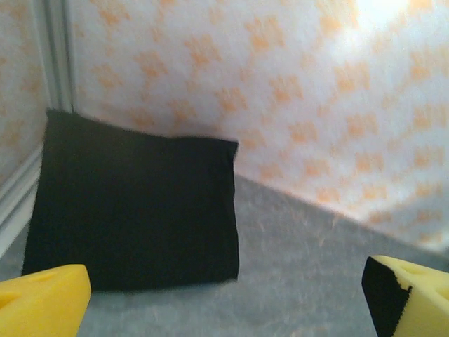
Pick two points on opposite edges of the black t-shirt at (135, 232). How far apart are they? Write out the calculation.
True span ≈ 21.3 cm
Opposite edges: (126, 291), (151, 136)
Apparent span = √((151 − 126)² + (291 − 136)²) = 157 px
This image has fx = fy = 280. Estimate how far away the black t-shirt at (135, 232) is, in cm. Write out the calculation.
Depth = focal length × true span ÷ apparent span = 280 × 21.3 ÷ 157 = 38.0 cm
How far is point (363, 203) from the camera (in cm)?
60.5
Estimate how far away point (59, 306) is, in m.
0.076
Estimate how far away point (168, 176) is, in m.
0.407
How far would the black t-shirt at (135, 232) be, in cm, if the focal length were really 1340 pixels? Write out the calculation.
Depth = focal length × true span ÷ apparent span = 1340 × 21.3 ÷ 157 = 181.8 cm
